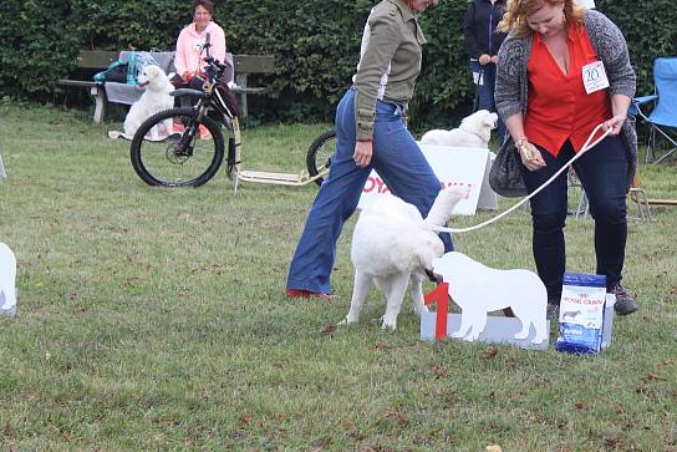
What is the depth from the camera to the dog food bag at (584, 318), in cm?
645.7
